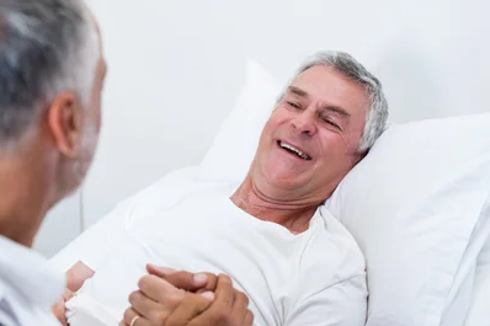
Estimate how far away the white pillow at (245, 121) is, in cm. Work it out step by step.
Opposite edges: (266, 69), (216, 178)
Actual span: about 29.9 cm
Span in pixels = sqrt((266 - 216)^2 + (178 - 69)^2) = 120 px
Focal length: about 730 px
Distance from the camera = focal length * actual span / span in pixels = 730 * 29.9 / 120 = 181.9 cm
